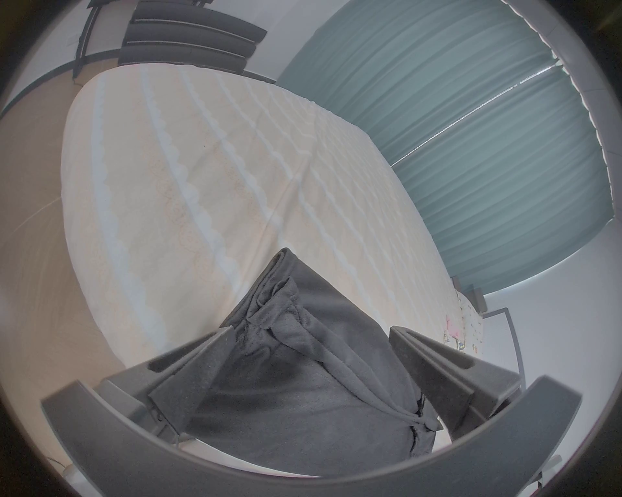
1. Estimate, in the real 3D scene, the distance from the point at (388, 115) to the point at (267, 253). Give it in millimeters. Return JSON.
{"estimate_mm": 1732}
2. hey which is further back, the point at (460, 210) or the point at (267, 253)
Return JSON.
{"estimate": "point at (460, 210)"}
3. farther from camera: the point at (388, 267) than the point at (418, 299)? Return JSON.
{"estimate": false}
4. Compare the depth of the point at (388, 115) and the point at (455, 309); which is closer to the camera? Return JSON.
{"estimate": "point at (455, 309)"}
